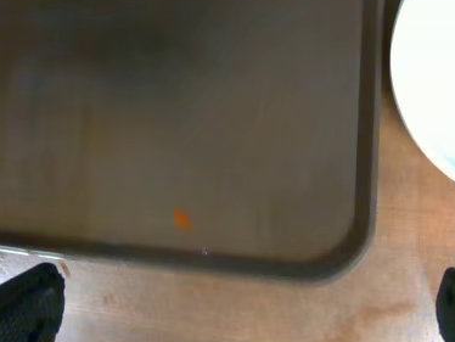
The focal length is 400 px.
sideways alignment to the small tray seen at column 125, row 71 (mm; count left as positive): 101
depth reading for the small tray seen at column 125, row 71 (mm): 320
